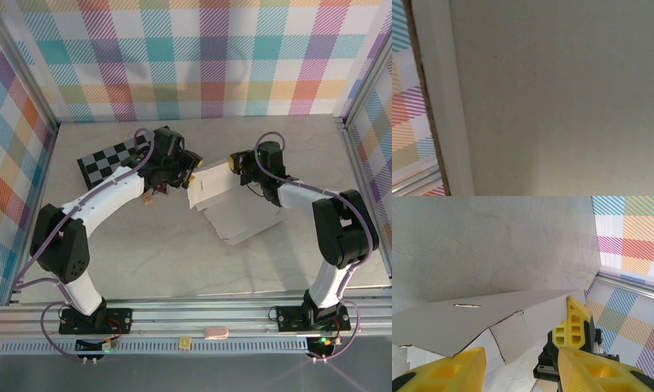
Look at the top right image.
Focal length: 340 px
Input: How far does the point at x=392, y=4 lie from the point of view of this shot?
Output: ~39.8cm.
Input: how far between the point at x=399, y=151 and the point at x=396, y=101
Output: ~16.5cm.
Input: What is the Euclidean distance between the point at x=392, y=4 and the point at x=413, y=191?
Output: ~52.6cm.
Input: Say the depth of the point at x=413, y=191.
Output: ~78.3cm.
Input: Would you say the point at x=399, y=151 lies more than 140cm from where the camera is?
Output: Nope.
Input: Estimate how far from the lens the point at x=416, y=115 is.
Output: ~59.9cm.
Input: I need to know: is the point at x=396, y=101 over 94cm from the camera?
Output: Nope.
